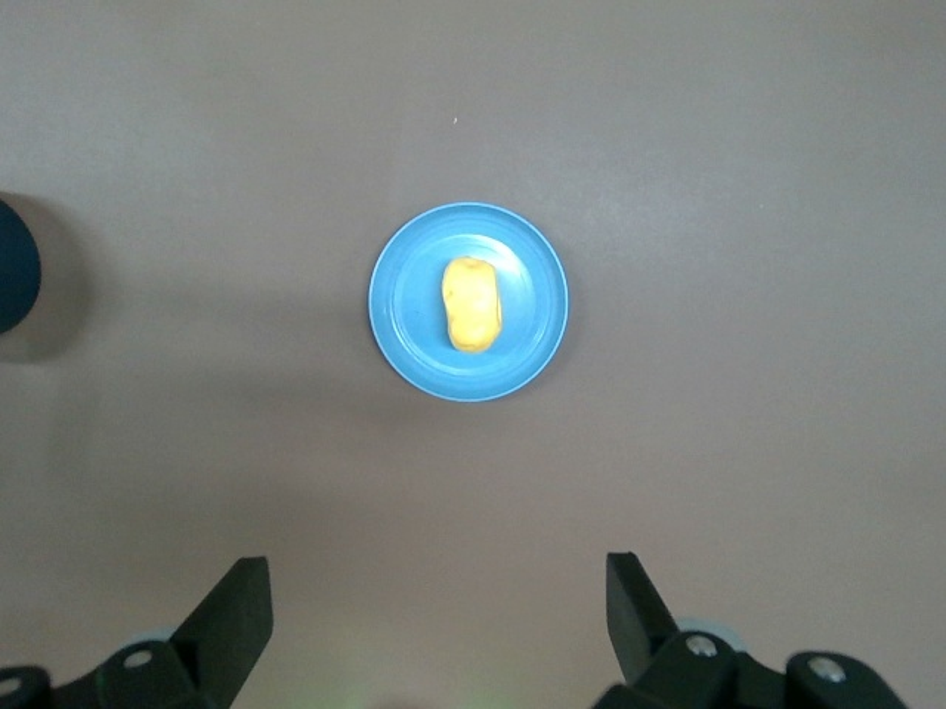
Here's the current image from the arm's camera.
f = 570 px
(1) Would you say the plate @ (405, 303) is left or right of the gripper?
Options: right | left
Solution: left
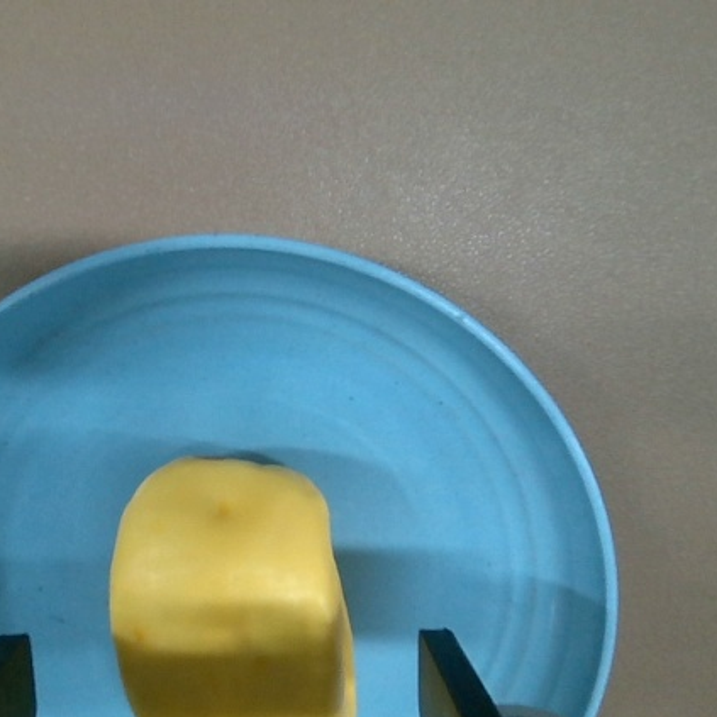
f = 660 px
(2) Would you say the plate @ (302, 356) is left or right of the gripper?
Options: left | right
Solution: right
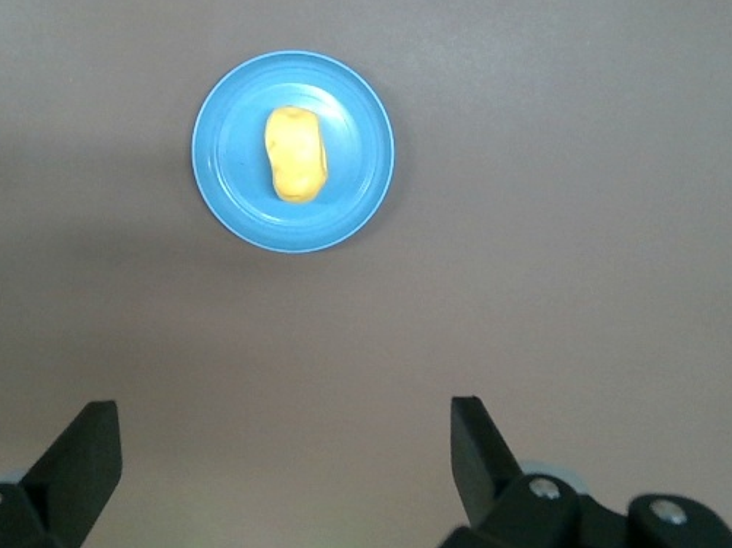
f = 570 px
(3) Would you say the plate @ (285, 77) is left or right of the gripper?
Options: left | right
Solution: left
